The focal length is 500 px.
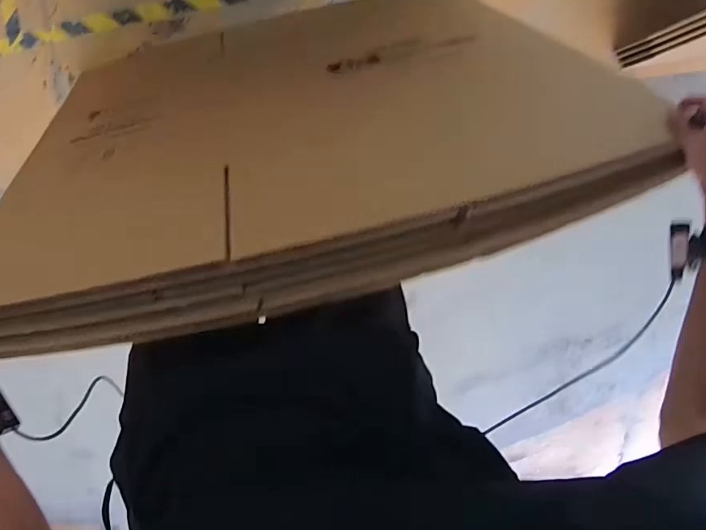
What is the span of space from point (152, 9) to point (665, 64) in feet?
4.525

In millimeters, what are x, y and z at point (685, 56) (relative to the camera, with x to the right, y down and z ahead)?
(989, -513, 1097)

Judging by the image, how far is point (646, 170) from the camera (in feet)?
1.634

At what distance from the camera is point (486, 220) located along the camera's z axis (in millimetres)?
481

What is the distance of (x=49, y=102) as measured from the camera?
104.4cm

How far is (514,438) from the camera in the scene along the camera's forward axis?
202.0cm

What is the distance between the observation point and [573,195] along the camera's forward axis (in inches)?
19.32

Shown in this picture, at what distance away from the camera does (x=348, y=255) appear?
1.527 feet

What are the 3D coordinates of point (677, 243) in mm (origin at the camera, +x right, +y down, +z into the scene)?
(381, -4, 490)

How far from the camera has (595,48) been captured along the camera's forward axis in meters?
1.105

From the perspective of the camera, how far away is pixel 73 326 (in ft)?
1.415

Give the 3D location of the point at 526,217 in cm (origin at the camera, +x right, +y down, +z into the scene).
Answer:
(18.0, -4.2, 48.9)

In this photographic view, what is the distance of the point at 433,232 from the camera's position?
47.5 centimetres
